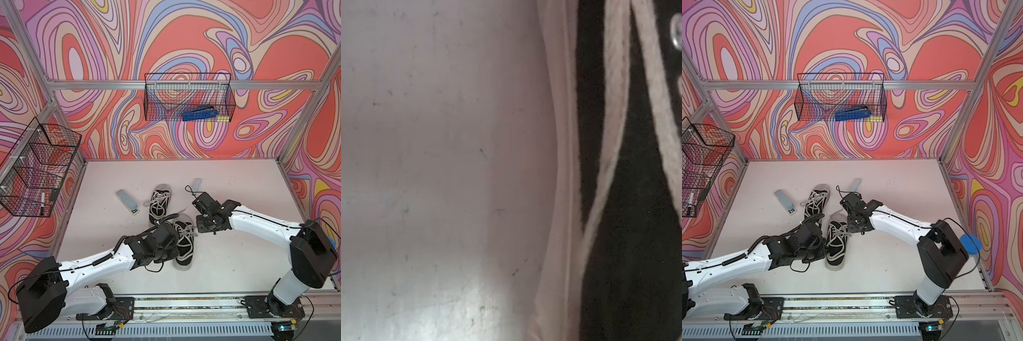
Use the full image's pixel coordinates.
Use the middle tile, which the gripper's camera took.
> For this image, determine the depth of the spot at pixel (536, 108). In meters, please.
0.145
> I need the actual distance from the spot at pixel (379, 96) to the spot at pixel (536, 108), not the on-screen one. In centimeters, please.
4.7
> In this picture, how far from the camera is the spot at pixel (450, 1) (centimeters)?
13.6
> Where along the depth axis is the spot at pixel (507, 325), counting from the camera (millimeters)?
152
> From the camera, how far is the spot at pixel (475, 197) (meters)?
0.144
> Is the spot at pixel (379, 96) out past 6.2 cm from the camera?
Yes
